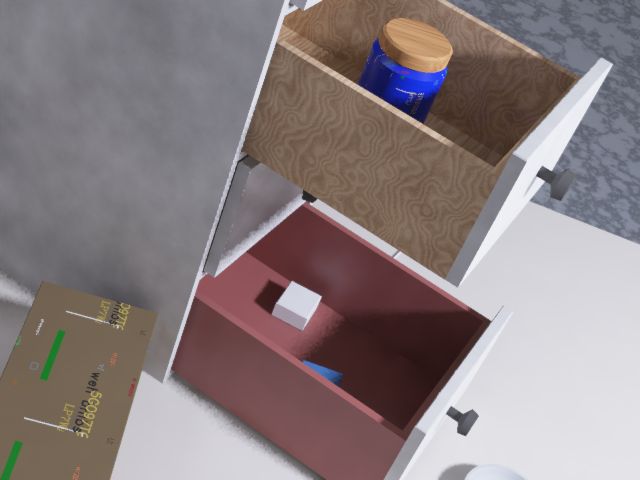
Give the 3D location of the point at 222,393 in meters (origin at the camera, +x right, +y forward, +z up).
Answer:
(-0.095, 1.012, -0.149)

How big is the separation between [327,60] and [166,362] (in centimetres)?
33.0

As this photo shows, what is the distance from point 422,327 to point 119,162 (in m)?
0.381

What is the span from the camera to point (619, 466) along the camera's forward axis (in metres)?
1.136

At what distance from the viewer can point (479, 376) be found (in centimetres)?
117.4

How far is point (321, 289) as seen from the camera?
3.802 feet

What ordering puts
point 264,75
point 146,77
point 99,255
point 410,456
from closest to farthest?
point 264,75, point 146,77, point 410,456, point 99,255

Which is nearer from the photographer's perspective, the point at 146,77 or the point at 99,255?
the point at 146,77

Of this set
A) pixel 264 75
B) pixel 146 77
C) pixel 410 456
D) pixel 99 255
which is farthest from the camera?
pixel 99 255

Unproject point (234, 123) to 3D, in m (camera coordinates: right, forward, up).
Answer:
(-0.068, 0.830, 0.093)

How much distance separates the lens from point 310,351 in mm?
1107

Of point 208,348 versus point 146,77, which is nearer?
point 146,77

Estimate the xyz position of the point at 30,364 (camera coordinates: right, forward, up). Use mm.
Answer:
(-247, 890, -106)

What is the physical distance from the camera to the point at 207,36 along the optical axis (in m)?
0.804

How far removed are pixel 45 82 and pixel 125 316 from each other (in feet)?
0.730

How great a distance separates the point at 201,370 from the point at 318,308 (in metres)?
0.192

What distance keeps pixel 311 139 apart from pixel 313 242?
1.070 feet

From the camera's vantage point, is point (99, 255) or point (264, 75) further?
point (99, 255)

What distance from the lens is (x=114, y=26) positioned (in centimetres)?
84.7

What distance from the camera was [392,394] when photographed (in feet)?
3.599

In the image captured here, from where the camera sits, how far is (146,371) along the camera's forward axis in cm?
103.3

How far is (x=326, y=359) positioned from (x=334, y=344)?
0.085ft

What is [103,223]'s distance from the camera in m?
0.964
